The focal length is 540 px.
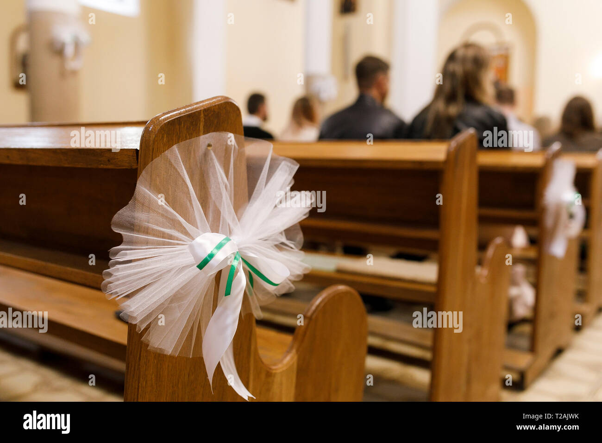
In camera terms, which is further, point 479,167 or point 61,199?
point 479,167

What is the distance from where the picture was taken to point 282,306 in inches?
106

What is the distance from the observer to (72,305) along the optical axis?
5.77 feet

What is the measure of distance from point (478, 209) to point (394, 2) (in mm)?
5075

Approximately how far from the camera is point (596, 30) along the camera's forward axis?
28.2 feet

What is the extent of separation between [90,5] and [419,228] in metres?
4.65

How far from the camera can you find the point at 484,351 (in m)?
2.11

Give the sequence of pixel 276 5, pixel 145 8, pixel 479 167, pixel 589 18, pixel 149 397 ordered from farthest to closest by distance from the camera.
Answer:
pixel 589 18 → pixel 276 5 → pixel 145 8 → pixel 479 167 → pixel 149 397

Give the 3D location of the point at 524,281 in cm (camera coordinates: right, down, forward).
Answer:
(122, 33, 295)

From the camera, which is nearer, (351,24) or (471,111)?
(471,111)

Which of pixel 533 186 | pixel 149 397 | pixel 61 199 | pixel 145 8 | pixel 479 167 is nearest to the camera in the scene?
pixel 149 397

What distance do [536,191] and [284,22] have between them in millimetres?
5565

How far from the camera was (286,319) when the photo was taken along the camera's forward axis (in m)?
3.29

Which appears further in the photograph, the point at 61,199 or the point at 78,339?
the point at 78,339

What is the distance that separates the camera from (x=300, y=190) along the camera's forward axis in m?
2.63

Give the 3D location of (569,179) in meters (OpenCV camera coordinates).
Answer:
(1.24, -0.20, 2.49)

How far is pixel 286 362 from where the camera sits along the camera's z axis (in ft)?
4.27

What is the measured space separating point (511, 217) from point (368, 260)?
32.9 inches

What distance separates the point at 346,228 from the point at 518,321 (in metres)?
1.53

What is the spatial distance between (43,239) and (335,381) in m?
0.85

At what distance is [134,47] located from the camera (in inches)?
226

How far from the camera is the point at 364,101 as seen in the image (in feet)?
11.8

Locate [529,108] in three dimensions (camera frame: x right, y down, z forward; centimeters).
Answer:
(397, -196, 938)
